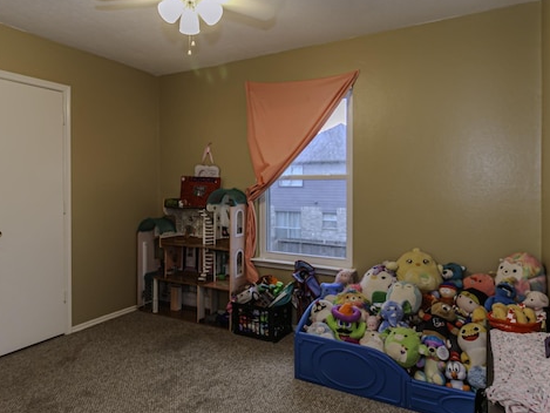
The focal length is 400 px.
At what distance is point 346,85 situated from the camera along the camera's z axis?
3187mm

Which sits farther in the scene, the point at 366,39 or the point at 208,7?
the point at 366,39

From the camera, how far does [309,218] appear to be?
3528 millimetres

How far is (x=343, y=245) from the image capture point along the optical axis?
3.38 metres

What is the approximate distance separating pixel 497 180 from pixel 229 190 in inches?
80.4

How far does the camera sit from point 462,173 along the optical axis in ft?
9.42

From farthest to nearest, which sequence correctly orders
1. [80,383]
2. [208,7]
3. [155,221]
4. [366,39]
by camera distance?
[155,221], [366,39], [80,383], [208,7]

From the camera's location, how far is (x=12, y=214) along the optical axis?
111 inches

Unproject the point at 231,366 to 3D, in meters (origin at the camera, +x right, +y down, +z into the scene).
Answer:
(-0.30, 1.10, 2.78)

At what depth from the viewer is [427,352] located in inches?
91.2

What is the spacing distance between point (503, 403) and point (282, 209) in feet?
8.40

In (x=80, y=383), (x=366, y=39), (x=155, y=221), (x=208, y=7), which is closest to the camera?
(x=208, y=7)

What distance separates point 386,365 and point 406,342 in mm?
175

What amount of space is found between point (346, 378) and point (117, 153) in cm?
274

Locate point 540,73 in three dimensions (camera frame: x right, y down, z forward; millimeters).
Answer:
(1655, -838, 2630)

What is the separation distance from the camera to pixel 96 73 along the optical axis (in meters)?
3.44

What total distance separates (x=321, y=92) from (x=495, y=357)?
2331 millimetres

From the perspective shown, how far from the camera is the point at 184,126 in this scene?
3996 mm

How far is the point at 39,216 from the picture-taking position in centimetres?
301

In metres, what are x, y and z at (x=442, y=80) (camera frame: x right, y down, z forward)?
(1.18, -0.89, 2.91)

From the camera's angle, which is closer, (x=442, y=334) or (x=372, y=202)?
(x=442, y=334)

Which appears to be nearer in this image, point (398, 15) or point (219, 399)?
point (219, 399)

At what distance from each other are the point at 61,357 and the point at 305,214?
220 centimetres
